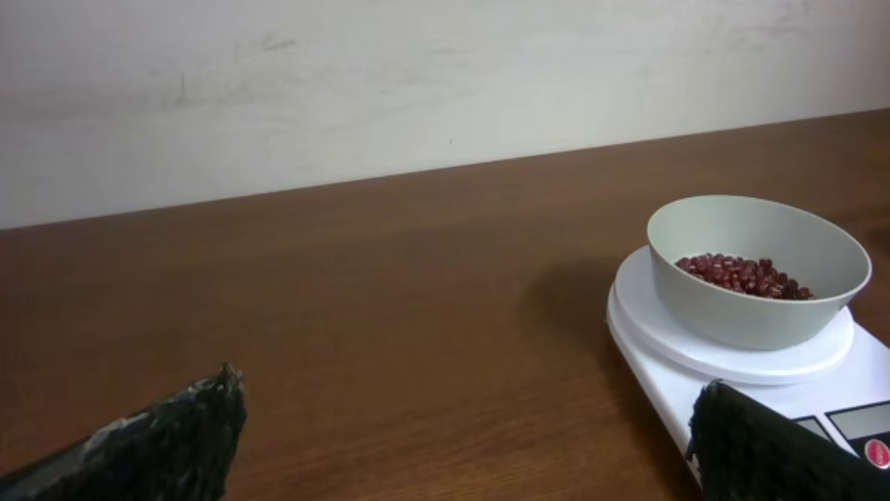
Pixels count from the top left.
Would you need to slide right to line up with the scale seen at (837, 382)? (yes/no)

Yes

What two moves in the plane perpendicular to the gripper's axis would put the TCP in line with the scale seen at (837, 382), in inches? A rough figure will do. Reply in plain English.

To center the scale seen at (837, 382) on the tool axis, the gripper moves 8 in to the right and 5 in down.

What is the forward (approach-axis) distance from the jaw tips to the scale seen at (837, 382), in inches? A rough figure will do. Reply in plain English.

Only counting the approach direction, the scale seen at (837, 382) is forward of the fingertip plane by 5 in.

